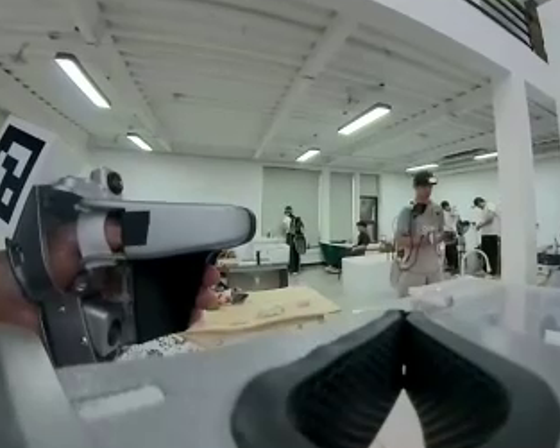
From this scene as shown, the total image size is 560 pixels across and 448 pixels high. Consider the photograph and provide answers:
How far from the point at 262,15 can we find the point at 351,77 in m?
1.233

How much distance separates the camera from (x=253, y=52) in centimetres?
239.2

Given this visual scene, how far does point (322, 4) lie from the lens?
53.06 inches

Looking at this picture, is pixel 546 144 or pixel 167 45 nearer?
pixel 167 45

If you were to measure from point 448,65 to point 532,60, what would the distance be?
3.070ft

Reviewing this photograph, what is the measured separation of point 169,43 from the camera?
2367 millimetres

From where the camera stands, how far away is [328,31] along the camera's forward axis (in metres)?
1.796

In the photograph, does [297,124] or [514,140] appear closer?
[514,140]

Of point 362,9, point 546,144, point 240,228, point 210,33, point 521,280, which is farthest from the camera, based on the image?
point 546,144

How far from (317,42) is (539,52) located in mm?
2785

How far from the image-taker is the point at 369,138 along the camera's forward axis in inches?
181.06

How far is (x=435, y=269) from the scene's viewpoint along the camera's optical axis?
204.9cm

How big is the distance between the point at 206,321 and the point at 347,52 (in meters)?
2.417

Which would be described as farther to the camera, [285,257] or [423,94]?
[285,257]

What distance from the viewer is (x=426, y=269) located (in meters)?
2.059

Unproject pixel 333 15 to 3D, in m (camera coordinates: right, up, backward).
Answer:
(0.273, 1.552, -1.685)

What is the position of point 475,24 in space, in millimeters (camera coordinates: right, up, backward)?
(1387, 1594, -1372)

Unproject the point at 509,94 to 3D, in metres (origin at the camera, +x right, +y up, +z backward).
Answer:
(1.854, 1.106, -1.537)

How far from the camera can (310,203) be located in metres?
5.926

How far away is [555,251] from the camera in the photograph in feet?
7.032

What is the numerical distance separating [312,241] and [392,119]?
3.210 m

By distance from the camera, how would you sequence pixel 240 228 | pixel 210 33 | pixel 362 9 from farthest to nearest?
pixel 210 33 → pixel 362 9 → pixel 240 228

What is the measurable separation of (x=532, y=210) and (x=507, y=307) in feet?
5.836
